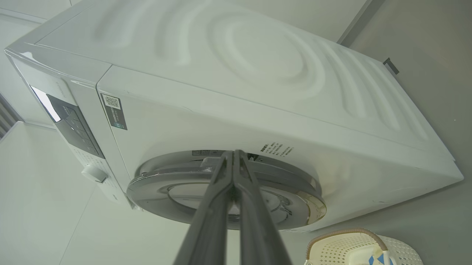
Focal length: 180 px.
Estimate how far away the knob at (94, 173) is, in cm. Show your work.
Actual size ≈ 5.1 cm
Edge pixels: (83, 168), (104, 179)
Size in pixels = √((104 − 83)² + (179 − 168)²) = 24 px
Distance from the camera = focal length × actual size / size in pixels = 180 × 5.1 / 24 = 38.2 cm
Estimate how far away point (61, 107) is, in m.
0.24
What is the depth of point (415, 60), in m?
0.53
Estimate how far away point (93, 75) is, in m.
0.21
